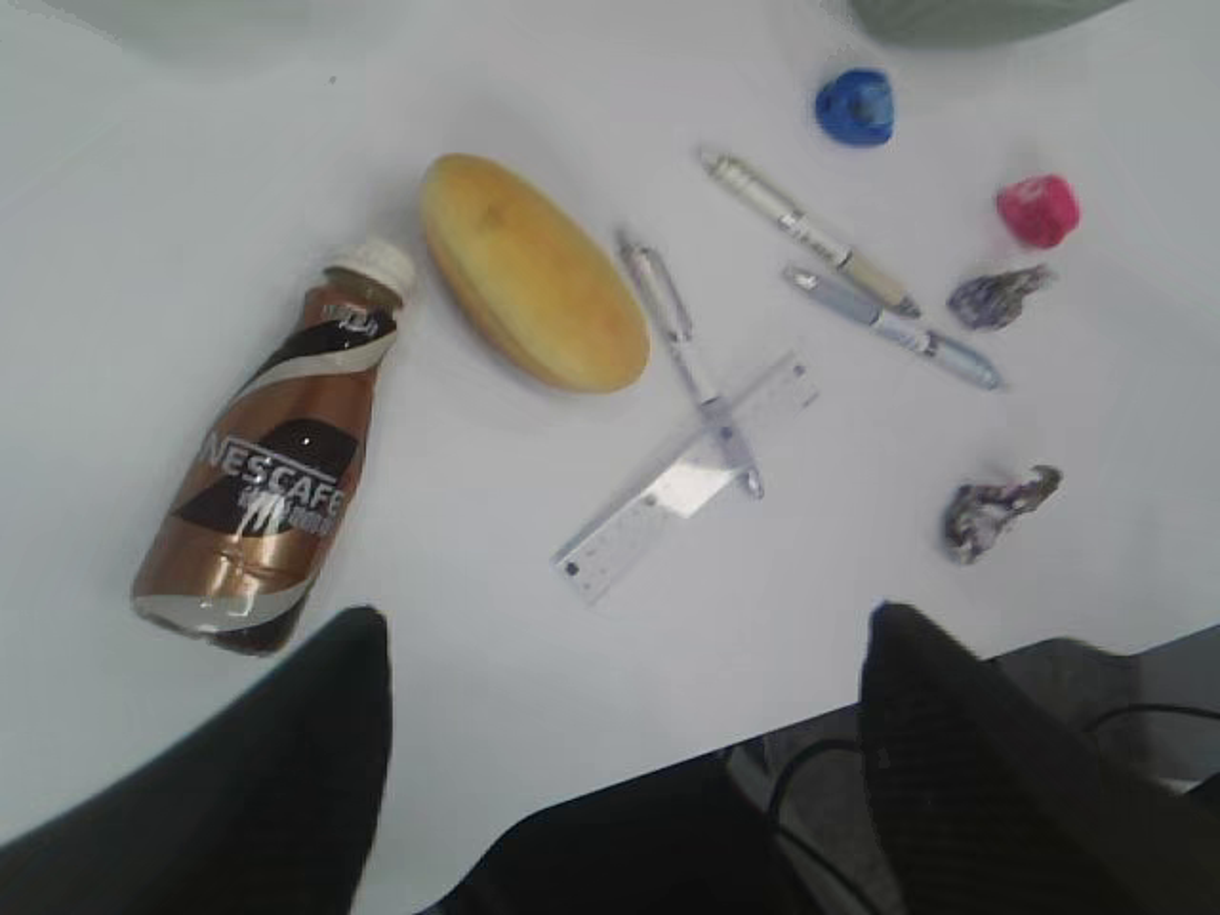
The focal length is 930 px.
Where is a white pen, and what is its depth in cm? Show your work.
Pixel: (744, 180)
Opposite edges: (700, 148), (920, 313)
Size in pixels = √((920 - 700)² + (313 - 148)²) = 275 px
True size ≈ 14.5 cm
Distance = focal length · true size / size in pixels = 930 · 14.5 / 275 = 49.0 cm
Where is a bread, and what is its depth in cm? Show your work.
Pixel: (527, 275)
Opposite edges: (427, 176), (632, 381)
Size in pixels = √((632 - 427)² + (381 - 176)²) = 290 px
True size ≈ 11.5 cm
Distance = focal length · true size / size in pixels = 930 · 11.5 / 290 = 36.9 cm
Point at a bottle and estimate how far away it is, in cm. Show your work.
Pixel: (248, 532)
Opposite edges: (198, 635), (390, 245)
Size in pixels = √((390 - 198)² + (635 - 245)²) = 435 px
True size ≈ 15.9 cm
Distance = focal length · true size / size in pixels = 930 · 15.9 / 435 = 34.0 cm
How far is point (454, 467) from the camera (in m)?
0.410
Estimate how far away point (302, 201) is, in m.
0.396
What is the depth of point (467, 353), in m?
0.416
